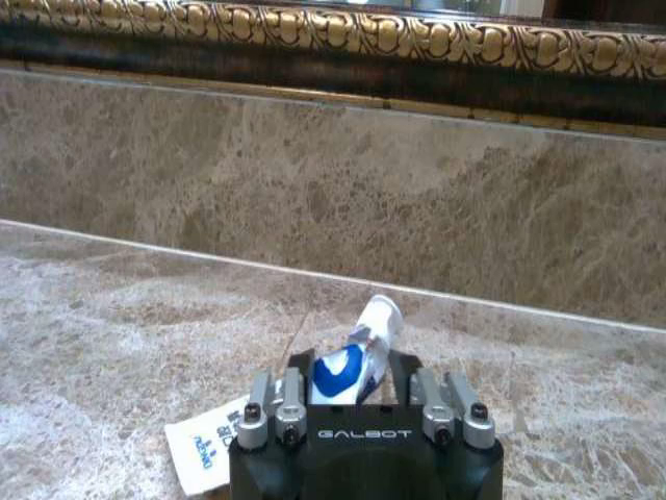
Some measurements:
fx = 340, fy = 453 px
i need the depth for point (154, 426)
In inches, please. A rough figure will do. 8 in or so.
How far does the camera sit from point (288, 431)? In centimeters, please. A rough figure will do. It's 12 cm away.
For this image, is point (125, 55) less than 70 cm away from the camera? yes
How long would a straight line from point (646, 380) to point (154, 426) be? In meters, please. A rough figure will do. Close to 0.35 m.
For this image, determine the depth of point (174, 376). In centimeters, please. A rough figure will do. Around 23 cm.
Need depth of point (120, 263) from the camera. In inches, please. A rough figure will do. About 13 in.
